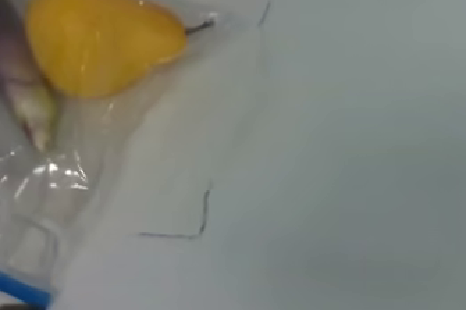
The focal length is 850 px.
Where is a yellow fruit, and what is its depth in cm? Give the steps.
Location: (96, 35)
Edge pixels: (27, 7), (151, 68)
Span in the image = sqrt((151 - 27)^2 + (68 - 7)^2) = 138 px
Actual span ≈ 8.1 cm
Depth = focal length * actual span / span in the image = 850 * 8.1 / 138 = 49.9 cm
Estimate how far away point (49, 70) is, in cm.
52.2
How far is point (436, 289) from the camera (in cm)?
44.3
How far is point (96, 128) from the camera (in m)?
0.513
